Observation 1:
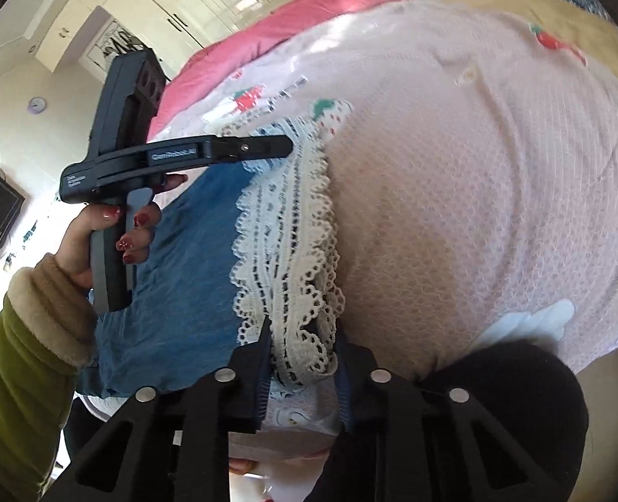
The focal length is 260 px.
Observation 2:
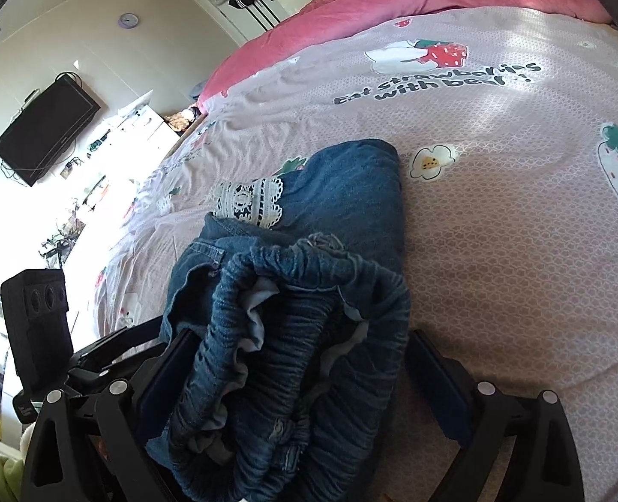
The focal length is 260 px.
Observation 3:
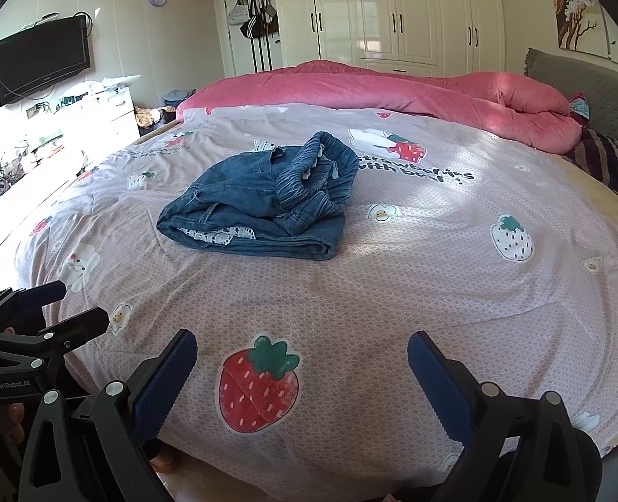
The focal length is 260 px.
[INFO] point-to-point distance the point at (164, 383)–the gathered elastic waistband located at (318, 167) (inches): 9.2
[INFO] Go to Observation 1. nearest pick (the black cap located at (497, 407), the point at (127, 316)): black cap located at (497, 407)
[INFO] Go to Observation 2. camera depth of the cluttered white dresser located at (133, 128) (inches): 50.9
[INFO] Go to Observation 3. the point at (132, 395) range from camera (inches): 2.3
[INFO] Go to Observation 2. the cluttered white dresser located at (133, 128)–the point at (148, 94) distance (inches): 10.5
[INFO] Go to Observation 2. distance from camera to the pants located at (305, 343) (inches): 3.3
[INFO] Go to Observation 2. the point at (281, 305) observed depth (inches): 3.5
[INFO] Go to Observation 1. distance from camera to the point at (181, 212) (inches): 9.6
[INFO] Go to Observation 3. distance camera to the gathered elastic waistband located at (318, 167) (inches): 10.1
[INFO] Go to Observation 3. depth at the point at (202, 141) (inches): 22.2
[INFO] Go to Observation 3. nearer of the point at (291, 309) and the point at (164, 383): point at (164, 383)
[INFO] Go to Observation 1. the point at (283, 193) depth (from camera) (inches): 6.4
